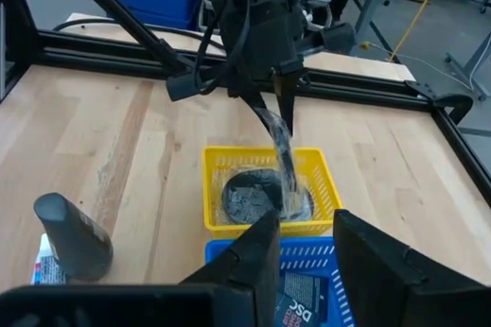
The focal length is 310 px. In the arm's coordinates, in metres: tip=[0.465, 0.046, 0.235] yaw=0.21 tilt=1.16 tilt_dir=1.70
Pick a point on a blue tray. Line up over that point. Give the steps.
Blue tray: at (306, 252)
Going straight down, the gripper lands: below the picture
Gap right in the picture ≈ 0.056 m
Gap up in the picture ≈ 0.101 m
Picture right, in the arm's axes = (cos(yaw), sin(yaw)) = (cos(0.21), sin(0.21)) = (0.978, 0.208)
Picture up, in the arm's axes = (-sin(yaw), cos(yaw)) = (-0.208, 0.978)
Move = gap right × picture right + gap up × picture up = 0.056 × (0.978, 0.208) + 0.101 × (-0.208, 0.978) = (0.034, 0.110) m
New position = tip + move = (0.465, 0.046) + (0.034, 0.110) = (0.499, 0.156) m
Distance to move = √(0.034² + 0.110²) = 0.115 m
Lined up before moving (within 0.02 m)? 0.115 ≥ 0.02, so no
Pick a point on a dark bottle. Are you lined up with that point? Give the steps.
Dark bottle: at (79, 240)
Going straight down, the gripper lands: below the picture
Gap right in the picture ≈ -0.140 m
Gap up in the picture ≈ 0.065 m
Picture right, in the arm's axes = (cos(yaw), sin(yaw)) = (cos(0.21), sin(0.21)) = (0.978, 0.208)
Picture up, in the arm's axes = (-sin(yaw), cos(yaw)) = (-0.208, 0.978)
Move = gap right × picture right + gap up × picture up = -0.140 × (0.978, 0.208) + 0.065 × (-0.208, 0.978) = (-0.150, 0.034) m
New position = tip + move = (0.465, 0.046) + (-0.150, 0.034) = (0.315, 0.080) m
Distance to move = √((-0.150)² + 0.034²) = 0.154 m
Lined up (within 0.02 m)? 0.154 ≥ 0.02, so no
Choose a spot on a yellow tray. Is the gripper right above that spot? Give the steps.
Yellow tray: at (224, 159)
Going straight down, the gripper lands: below the picture
Gap right in the picture ≈ -0.043 m
Gap up in the picture ≈ 0.211 m
Picture right, in the arm's axes = (cos(yaw), sin(yaw)) = (cos(0.21), sin(0.21)) = (0.978, 0.208)
Picture up, in the arm's axes = (-sin(yaw), cos(yaw)) = (-0.208, 0.978)
Move = gap right × picture right + gap up × picture up = -0.043 × (0.978, 0.208) + 0.211 × (-0.208, 0.978) = (-0.086, 0.197) m
New position = tip + move = (0.465, 0.046) + (-0.086, 0.197) = (0.379, 0.243) m
Distance to move = √((-0.086)² + 0.197²) = 0.215 m
Lined up (within 0.02 m)? 0.215 ≥ 0.02, so no
